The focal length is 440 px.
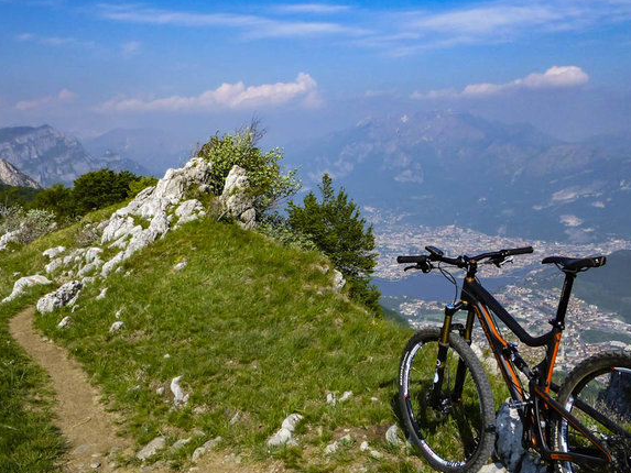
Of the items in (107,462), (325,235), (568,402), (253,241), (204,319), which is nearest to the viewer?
(568,402)

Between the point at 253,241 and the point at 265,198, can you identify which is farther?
the point at 265,198

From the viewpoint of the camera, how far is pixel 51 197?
73187 millimetres

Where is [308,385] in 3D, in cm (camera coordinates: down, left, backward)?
(311, 13, -901)

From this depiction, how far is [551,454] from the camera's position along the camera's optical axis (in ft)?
13.9

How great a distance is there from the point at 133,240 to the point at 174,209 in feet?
8.96

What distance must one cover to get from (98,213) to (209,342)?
2202 cm

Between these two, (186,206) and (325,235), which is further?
(325,235)

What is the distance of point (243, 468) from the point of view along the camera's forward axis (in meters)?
6.92

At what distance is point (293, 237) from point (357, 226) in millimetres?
26062

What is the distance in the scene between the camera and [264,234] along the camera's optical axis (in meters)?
20.5

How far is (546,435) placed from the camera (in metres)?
4.40

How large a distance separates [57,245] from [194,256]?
41.1 ft

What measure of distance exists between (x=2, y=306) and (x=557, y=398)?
62.0ft

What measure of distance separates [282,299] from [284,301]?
0.11m

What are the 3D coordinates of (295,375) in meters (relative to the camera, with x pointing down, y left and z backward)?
(3.09, 0.43, -9.58)

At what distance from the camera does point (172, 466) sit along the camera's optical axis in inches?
291

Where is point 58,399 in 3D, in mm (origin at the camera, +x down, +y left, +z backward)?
(3891, 6063, -10431)

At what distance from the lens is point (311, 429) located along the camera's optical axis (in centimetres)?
748

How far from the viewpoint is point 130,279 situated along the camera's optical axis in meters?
16.5

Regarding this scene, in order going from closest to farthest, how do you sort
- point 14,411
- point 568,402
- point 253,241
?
point 568,402 → point 14,411 → point 253,241

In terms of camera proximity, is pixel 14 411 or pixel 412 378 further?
pixel 14 411

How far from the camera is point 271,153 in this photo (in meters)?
26.9
